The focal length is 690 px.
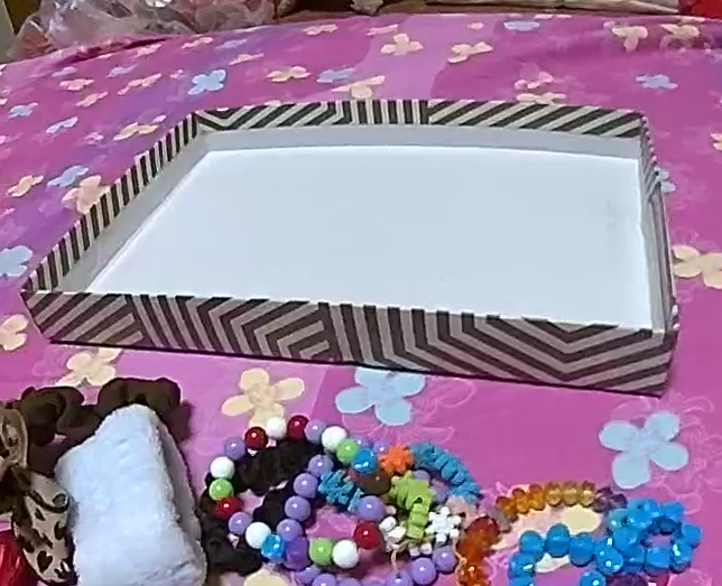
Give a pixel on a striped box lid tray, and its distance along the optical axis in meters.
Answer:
[353,329], 0.295 meters

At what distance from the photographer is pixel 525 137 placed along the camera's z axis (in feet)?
1.475

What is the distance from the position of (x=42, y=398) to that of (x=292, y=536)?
0.371 ft

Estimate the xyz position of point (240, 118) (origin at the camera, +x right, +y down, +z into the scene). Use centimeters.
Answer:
(-9.0, -13.3, 50.2)

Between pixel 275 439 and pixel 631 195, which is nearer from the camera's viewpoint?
pixel 275 439

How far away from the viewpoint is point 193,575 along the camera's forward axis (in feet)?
0.687

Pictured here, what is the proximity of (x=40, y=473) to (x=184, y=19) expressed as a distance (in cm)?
90.0

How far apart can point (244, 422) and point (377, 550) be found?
0.298ft

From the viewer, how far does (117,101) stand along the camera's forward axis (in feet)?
2.308

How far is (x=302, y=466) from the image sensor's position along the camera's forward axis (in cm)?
25.6

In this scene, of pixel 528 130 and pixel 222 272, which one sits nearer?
pixel 222 272

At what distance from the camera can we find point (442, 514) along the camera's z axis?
0.223m

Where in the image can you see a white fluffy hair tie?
(128, 517)

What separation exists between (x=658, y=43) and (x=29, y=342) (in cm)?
59.8

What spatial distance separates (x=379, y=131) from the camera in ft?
1.569

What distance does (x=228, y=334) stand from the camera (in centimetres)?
31.8

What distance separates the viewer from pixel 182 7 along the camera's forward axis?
0.986 meters

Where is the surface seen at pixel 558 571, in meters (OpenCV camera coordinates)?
(0.068, 0.094, 0.214)
